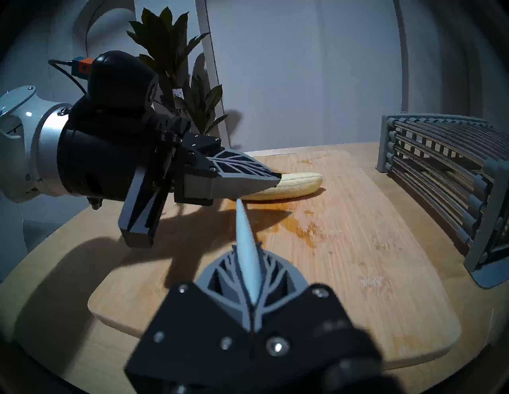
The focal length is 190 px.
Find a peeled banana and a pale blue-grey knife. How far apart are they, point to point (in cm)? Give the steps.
Peeled banana: pixel (297, 184), depth ≈ 21.3 cm
Pale blue-grey knife: pixel (243, 236), depth ≈ 11.7 cm
Difference across the image ≈ 6.7 cm
Depth difference = 21.3 - 11.7 = 9.6 cm
Straight-line distance = √(difference across the image² + depth difference²) = √(6.7² + 9.6²) = 11.7 cm
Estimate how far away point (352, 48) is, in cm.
104.8
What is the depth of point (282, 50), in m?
1.278
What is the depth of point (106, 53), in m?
0.089
